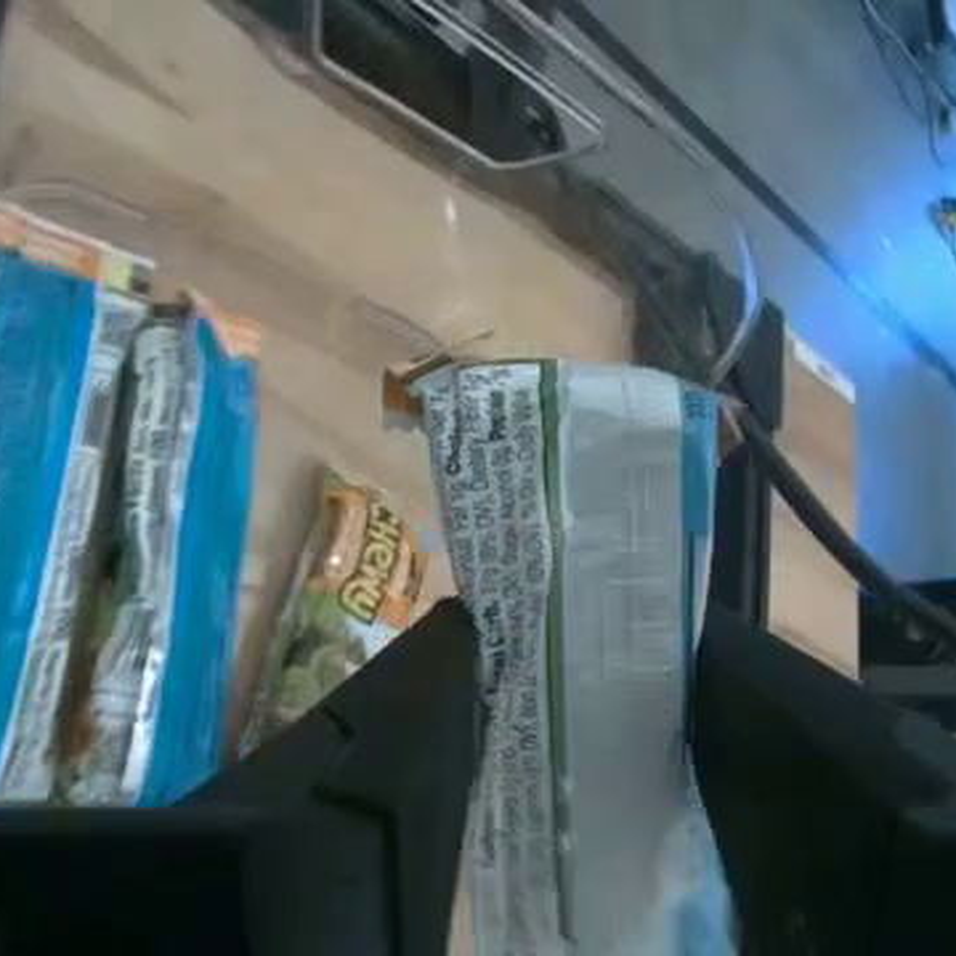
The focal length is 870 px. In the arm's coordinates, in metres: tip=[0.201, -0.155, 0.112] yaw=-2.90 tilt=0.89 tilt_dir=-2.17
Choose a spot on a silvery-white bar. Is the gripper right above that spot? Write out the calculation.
Silvery-white bar: at (572, 574)
Spot straight below the gripper: (197, 634)
Offset right in the picture ≈ -0.013 m (measured in the arm's xy plane; from this camera angle, the point appears right of the landing spot)
Offset up in the picture ≈ 0.006 m
Picture right, in the arm's axes = (cos(yaw), sin(yaw)) = (cos(-2.90), sin(-2.90)) = (-0.971, -0.239)
Picture up, in the arm's axes = (-sin(yaw), cos(yaw)) = (0.239, -0.971)
Move = offset right · picture right + offset up · picture up = -0.013 · (-0.971, -0.239) + 0.006 · (0.239, -0.971) = (0.014, -0.003) m
Goal = tip + move = (0.201, -0.155) + (0.014, -0.003) = (0.215, -0.158) m
Distance to move = √(0.014² + (-0.003)²) = 0.014 m
Lined up (within 0.02 m)? 0.014 < 0.02, so yes
